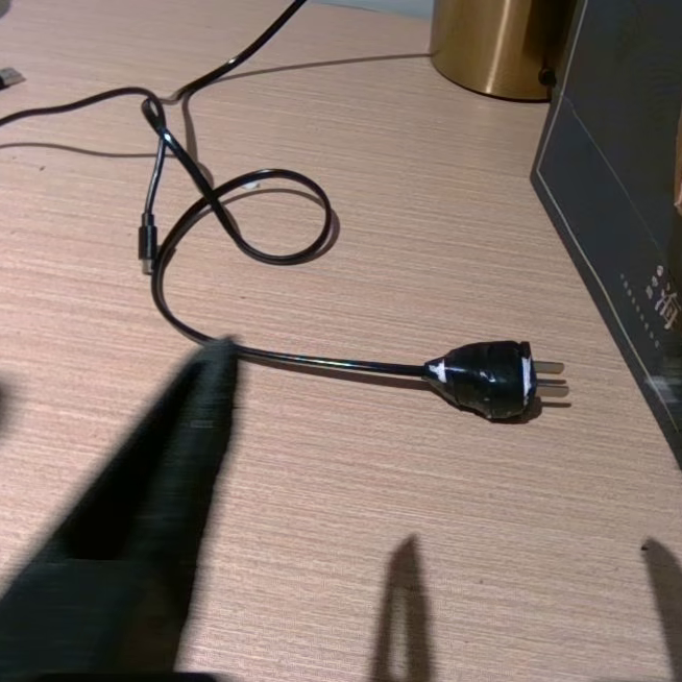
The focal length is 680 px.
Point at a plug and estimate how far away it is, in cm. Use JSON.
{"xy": [482, 376], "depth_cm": 27.7}
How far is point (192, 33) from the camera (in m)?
0.479
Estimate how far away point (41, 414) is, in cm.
26.7
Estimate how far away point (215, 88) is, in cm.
43.9
